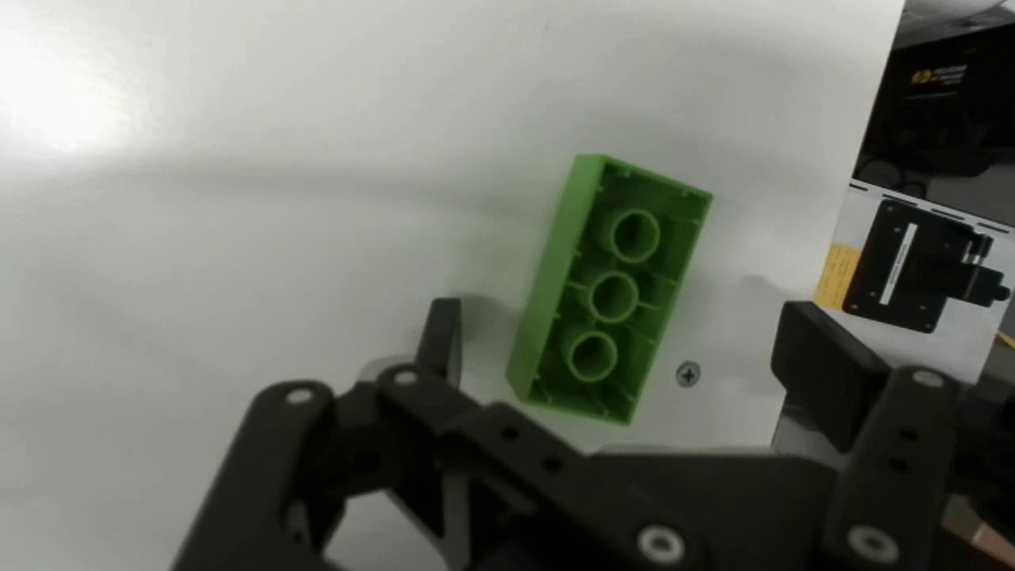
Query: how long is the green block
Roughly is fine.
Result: 69 mm.
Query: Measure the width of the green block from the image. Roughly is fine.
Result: 38 mm.
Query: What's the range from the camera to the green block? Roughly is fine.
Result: 159 mm.
